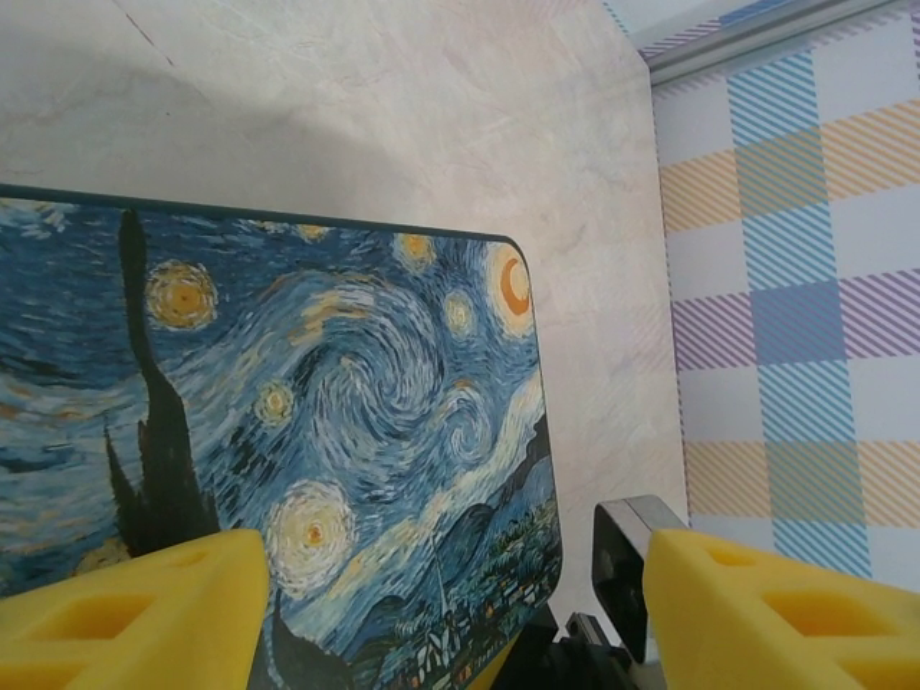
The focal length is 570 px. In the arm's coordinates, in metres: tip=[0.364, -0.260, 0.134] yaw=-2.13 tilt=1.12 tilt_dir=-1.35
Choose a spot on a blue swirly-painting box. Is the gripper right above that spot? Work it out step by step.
Blue swirly-painting box: at (361, 388)
Where the gripper would land: (297, 546)
Error right in the picture ≈ 0.014 m
Error up in the picture ≈ 0.034 m
Picture right, in the arm's axes = (cos(yaw), sin(yaw)) = (cos(-2.13), sin(-2.13)) = (-0.531, -0.848)
Picture up, in the arm's axes = (-sin(yaw), cos(yaw)) = (0.848, -0.531)
Move = error right · picture right + error up · picture up = 0.014 · (-0.531, -0.848) + 0.034 · (0.848, -0.531) = (0.021, -0.030) m
Target = tip + move = (0.364, -0.260) + (0.021, -0.030) = (0.385, -0.290) m
Length of the move = √(0.021² + (-0.030)²) = 0.037 m
Lined up (within 0.02 m)? 0.037 ≥ 0.02, so no
